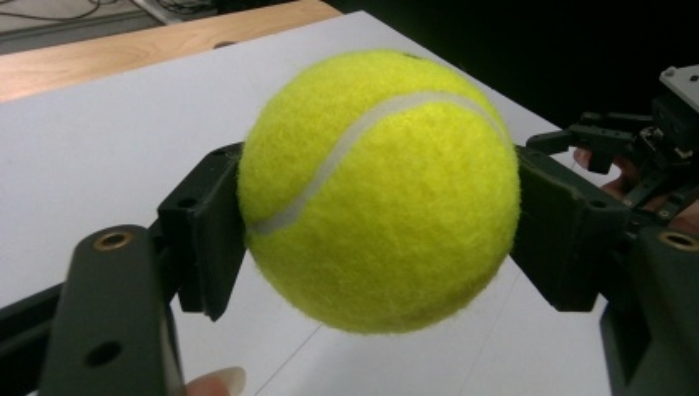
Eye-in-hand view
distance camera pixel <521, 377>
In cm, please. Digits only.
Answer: 24.2
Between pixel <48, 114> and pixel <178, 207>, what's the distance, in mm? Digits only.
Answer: 299
